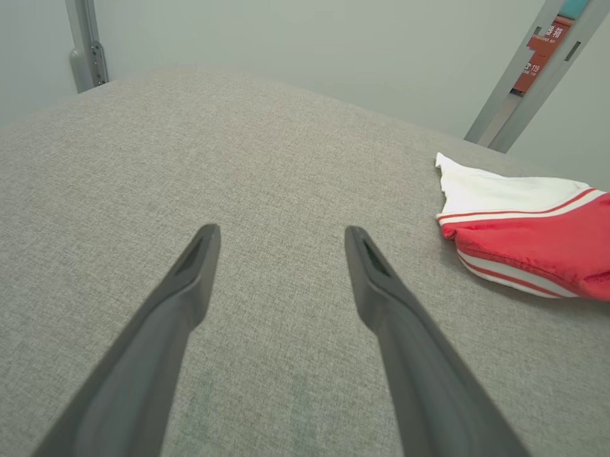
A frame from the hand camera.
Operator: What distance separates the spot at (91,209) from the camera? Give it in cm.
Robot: 20 centimetres
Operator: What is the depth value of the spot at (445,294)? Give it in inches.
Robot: 8 inches
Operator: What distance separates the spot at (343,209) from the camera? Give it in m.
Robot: 0.25 metres
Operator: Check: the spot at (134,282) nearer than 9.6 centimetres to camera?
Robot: no
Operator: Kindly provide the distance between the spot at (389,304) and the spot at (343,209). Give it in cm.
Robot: 17 centimetres
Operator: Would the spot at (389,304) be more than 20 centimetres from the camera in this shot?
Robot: no
